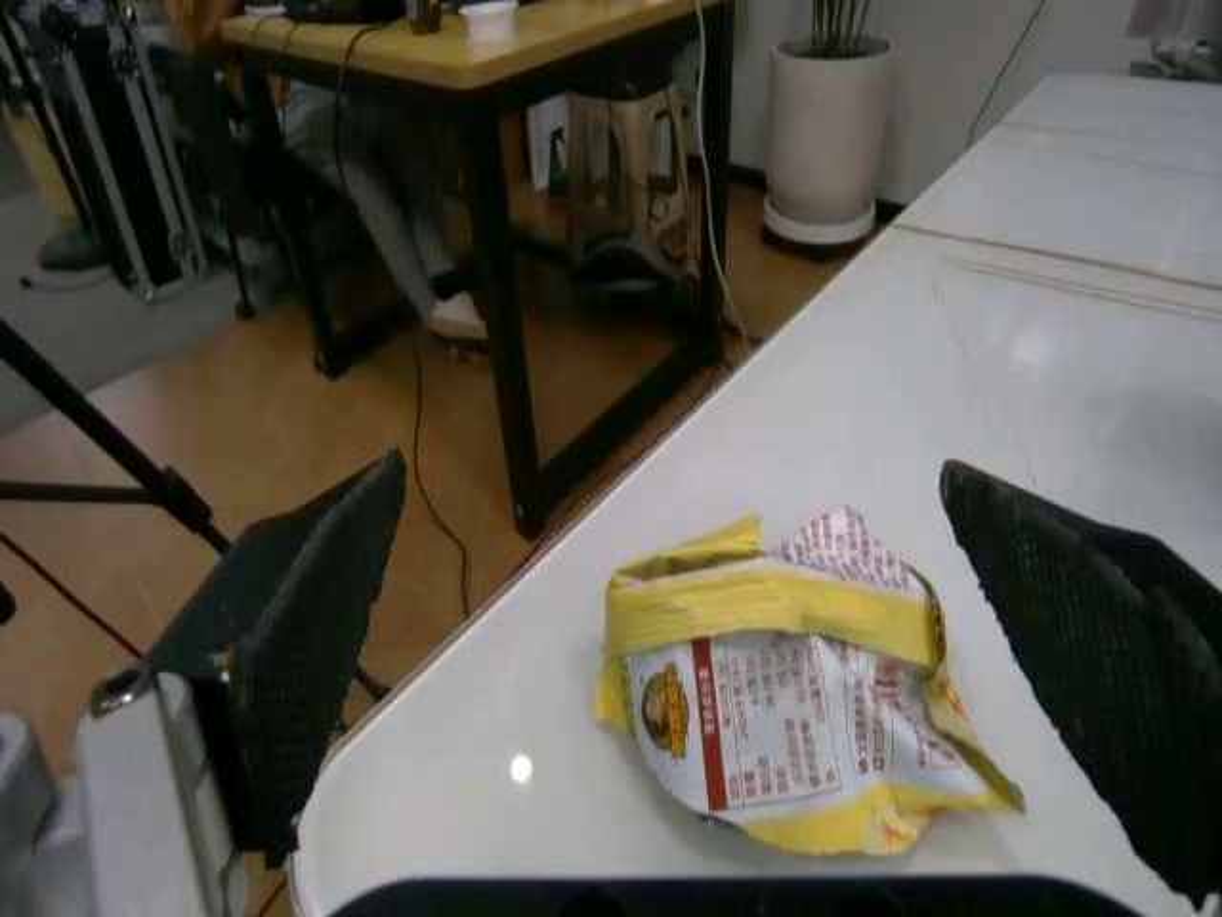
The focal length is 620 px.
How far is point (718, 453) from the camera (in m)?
0.256
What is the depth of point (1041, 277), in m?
0.333
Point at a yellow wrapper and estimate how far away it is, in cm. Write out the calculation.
Position in the image: (778, 686)
Endpoints: (645, 756), (944, 640)
Size in the image = √((944 - 645)² + (756 - 640)²) = 321 px
True size ≈ 8.3 cm
Depth = focal length · true size / size in the image = 620 · 8.3 / 321 = 16.0 cm
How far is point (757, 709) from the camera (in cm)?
15.6
